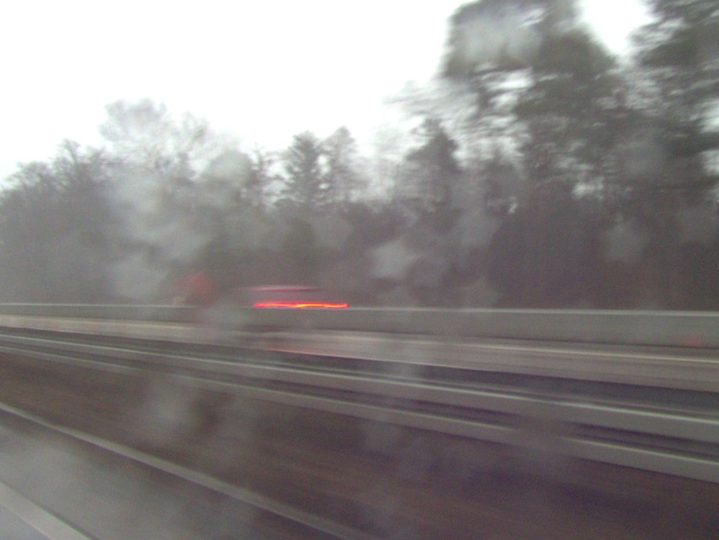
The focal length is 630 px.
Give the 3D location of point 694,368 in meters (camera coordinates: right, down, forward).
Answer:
(1.79, 0.51, 3.18)

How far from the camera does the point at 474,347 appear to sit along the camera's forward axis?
4206 mm

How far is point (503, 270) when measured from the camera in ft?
13.4

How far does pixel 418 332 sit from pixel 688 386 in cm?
185

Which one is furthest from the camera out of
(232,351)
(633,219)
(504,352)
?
(633,219)

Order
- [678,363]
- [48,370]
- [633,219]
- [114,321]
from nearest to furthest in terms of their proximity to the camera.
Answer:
[678,363] < [114,321] < [48,370] < [633,219]

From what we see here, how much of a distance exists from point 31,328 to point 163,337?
519 centimetres

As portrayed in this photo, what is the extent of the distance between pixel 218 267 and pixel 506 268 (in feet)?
165

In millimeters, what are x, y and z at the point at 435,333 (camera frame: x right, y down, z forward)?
(551, 439, 4481)

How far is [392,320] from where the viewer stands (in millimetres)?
4835

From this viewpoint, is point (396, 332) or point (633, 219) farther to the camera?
point (633, 219)

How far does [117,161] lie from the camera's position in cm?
7128

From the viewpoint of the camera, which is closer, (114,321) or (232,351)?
(232,351)

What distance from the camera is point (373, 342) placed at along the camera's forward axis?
4.90m

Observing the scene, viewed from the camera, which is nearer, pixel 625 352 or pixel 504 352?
pixel 625 352

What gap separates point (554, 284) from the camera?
3690 mm

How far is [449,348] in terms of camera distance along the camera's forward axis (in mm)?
4385

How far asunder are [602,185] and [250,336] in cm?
3740

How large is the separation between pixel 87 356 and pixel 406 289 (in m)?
5.61

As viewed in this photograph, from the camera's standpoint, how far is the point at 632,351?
11.1 feet

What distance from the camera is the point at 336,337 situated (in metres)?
5.22

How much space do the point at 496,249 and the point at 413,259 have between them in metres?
0.75

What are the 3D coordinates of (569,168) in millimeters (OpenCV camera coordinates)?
(10782, -5090, 31386)
